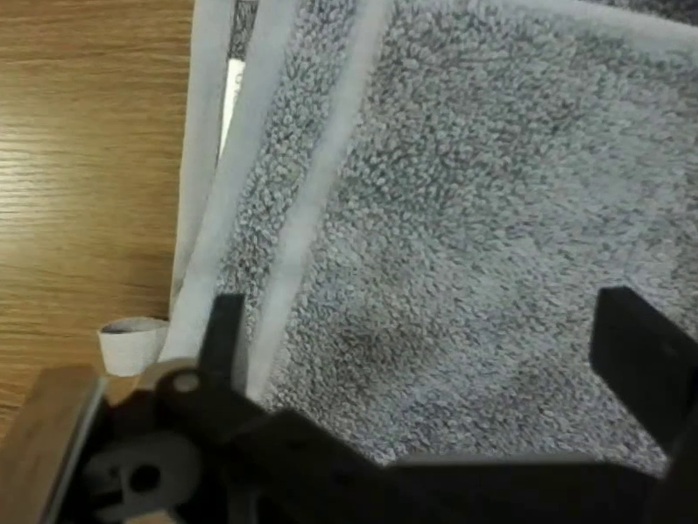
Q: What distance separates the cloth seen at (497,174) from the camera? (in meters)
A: Approximately 0.206 meters.
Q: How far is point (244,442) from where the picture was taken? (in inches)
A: 3.6 inches from the camera.
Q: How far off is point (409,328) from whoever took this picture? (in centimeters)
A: The depth is 22.6 centimeters.
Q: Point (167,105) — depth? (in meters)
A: Maybe 0.225 meters.
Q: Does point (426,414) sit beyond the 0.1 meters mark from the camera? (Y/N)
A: Y.
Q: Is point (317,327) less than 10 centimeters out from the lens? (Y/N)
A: N.
